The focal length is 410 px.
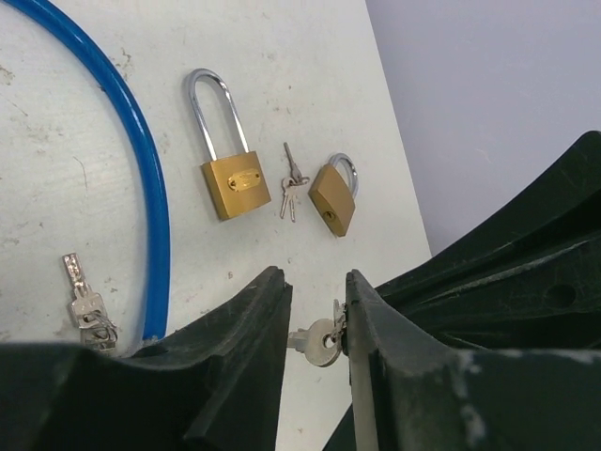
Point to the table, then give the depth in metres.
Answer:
(16, 196), 0.210 metres

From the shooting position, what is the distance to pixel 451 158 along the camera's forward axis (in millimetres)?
714

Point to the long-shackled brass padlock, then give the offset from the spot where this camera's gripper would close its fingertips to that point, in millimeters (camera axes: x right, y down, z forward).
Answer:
(235, 187), offset (-55, -48, 169)

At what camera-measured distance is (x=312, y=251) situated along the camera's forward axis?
417 mm

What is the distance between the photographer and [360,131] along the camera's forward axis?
0.561m

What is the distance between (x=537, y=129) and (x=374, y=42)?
0.302 m

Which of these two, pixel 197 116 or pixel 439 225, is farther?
pixel 439 225

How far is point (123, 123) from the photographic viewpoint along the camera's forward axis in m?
0.264

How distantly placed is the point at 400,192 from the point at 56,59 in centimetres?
51.4

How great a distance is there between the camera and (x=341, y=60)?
1.797 ft

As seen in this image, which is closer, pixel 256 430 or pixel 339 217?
pixel 256 430

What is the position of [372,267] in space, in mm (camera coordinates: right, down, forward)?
(95, 55, 526)

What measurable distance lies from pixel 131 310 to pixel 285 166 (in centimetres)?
20.8

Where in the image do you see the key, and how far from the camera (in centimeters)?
[315, 342], 16.0 centimeters

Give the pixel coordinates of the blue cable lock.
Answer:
[156, 216]

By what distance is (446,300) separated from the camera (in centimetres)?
14.7

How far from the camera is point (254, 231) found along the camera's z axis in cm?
35.2

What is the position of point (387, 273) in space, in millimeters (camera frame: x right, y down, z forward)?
(122, 68, 561)

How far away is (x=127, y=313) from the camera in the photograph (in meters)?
0.246

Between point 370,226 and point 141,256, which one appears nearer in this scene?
point 141,256

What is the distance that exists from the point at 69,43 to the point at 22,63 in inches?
1.16
